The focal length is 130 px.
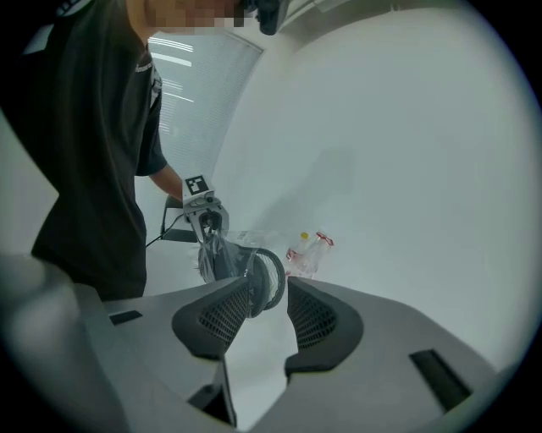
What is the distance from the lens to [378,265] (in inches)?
11.50

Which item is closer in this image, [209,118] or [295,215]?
[295,215]

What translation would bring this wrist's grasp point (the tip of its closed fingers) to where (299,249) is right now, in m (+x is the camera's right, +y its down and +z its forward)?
(0.125, 0.087, 0.399)

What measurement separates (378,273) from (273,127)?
3.172ft

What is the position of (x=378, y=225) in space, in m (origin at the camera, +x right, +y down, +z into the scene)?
(0.318, 0.031, 0.313)

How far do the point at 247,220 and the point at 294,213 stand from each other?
0.366m

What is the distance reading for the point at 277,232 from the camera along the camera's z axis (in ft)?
2.091

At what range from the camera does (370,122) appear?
0.338 metres

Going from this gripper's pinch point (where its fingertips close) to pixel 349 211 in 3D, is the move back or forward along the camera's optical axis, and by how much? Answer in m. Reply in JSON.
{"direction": "forward", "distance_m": 0.285}

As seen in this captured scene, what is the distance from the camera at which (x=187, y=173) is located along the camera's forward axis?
3.464 feet

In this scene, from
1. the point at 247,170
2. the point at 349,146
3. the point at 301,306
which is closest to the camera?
the point at 301,306

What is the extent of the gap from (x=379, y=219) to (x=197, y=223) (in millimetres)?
504

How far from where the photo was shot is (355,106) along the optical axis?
382mm

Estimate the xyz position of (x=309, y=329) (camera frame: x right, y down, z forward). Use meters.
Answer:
(0.029, 0.085, 0.074)

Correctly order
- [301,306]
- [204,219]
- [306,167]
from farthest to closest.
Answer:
[306,167] > [204,219] > [301,306]

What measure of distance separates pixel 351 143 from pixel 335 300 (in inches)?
21.19

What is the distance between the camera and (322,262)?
434mm

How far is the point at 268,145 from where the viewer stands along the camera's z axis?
795 mm

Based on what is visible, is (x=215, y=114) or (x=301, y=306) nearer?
(x=301, y=306)

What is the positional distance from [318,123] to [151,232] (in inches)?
65.42

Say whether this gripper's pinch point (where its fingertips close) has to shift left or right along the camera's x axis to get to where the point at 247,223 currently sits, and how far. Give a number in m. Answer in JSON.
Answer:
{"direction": "left", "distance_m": 0.142}

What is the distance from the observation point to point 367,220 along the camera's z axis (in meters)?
0.339

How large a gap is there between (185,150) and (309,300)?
1354 mm

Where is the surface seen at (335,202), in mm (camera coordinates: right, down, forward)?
(237, -44, 435)

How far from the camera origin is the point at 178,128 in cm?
85.5

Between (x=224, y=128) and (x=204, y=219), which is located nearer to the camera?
(x=204, y=219)

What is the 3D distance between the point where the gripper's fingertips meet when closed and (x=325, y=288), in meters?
0.054
